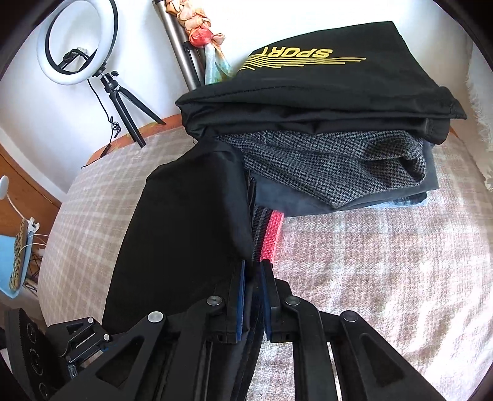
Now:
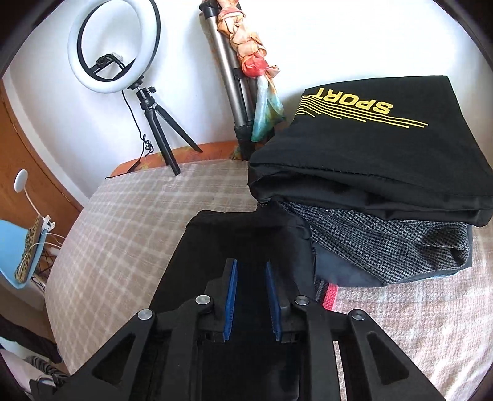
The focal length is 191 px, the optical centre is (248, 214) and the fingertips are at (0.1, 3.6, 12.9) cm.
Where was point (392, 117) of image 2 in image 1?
[329, 59]
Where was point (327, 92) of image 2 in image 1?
[271, 49]
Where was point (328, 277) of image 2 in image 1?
[274, 207]
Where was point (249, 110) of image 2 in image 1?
[201, 77]
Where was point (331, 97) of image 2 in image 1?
[274, 53]
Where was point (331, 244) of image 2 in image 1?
[269, 171]
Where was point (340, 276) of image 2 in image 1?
[287, 206]
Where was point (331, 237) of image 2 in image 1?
[268, 164]
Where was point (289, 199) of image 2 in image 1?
[220, 131]
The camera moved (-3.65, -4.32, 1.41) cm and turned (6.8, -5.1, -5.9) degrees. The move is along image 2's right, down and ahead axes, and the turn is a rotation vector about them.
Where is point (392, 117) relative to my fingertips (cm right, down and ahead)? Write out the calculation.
In image 1: (329, 59)
Lens distortion: too large to triangulate
Estimated depth ≈ 15.2 cm
Right of the camera ≈ 16.7 cm
Down from the camera ≈ -11.2 cm
From the fingertips = (right, down, depth) − fingertips = (16.7, -11.2, 15.2) − (0.1, 3.6, 12.9) = (16.6, -14.8, 2.3) cm
Between the fingers? no
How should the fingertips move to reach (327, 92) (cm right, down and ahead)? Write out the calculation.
In image 1: (271, 49)
Lens distortion: too large to triangulate
Estimated depth ≈ 22.4 cm
Right of the camera ≈ 11.9 cm
Down from the camera ≈ -18.3 cm
From the fingertips = (right, down, depth) − fingertips = (11.9, -18.3, 22.4) − (0.1, 3.6, 12.9) = (11.8, -21.9, 9.5) cm
Between the fingers? no
